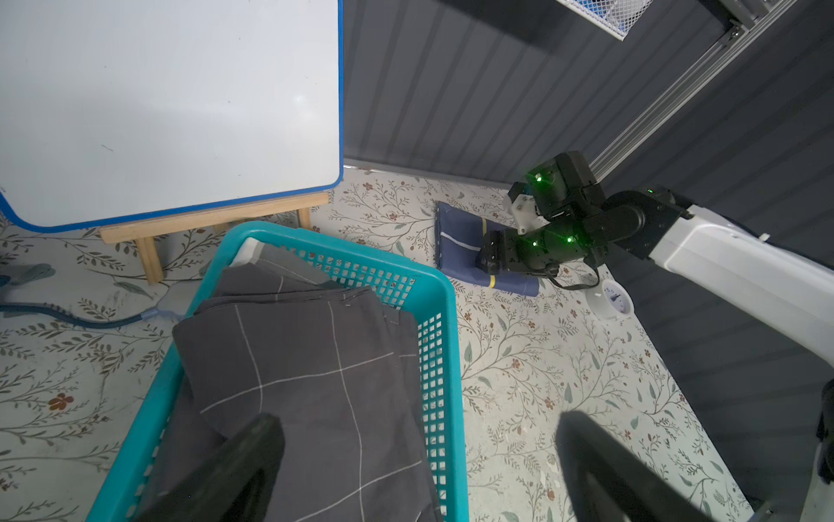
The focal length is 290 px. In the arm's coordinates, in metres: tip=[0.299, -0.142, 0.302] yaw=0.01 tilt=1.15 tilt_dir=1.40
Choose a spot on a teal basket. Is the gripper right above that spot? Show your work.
Teal basket: at (412, 287)
Spot straight below the gripper: (327, 471)
Error right in the picture ≈ 0.076 m
Error up in the picture ≈ 0.188 m
Picture right, in the arm's axes = (cos(yaw), sin(yaw)) = (cos(0.01), sin(0.01)) = (1.000, 0.010)
Picture up, in the arm's axes = (-sin(yaw), cos(yaw)) = (-0.010, 1.000)
Move = error right × picture right + error up × picture up = 0.076 × (1.000, 0.010) + 0.188 × (-0.010, 1.000) = (0.074, 0.189) m
New position = tip + move = (0.299, -0.142) + (0.074, 0.189) = (0.373, 0.047) m
Length of the move = √(0.074² + 0.189²) = 0.203 m
Lined up (within 0.02 m)? 0.203 ≥ 0.02, so no
